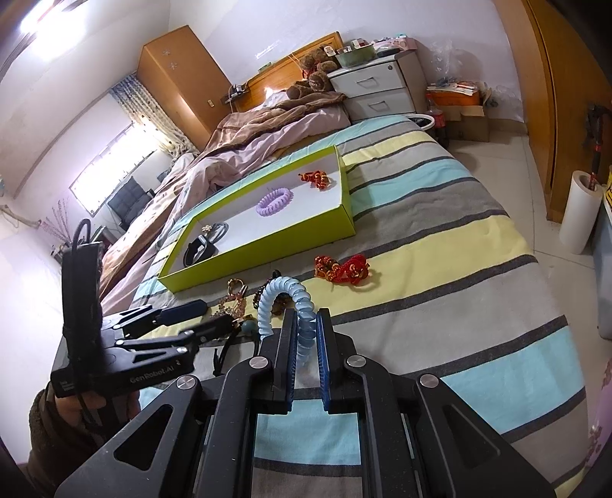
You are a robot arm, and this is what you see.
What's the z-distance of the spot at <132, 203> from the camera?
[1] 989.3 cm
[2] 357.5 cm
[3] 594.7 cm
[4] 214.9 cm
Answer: 4
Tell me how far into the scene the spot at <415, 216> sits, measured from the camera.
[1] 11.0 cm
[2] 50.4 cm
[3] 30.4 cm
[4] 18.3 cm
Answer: 4
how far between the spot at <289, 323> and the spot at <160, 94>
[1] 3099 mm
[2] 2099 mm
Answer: 1
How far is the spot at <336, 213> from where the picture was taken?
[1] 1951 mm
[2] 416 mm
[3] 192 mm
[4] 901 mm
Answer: 3
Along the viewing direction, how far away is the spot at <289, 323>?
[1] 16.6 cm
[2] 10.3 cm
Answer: 2
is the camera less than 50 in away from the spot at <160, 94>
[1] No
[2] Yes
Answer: 1
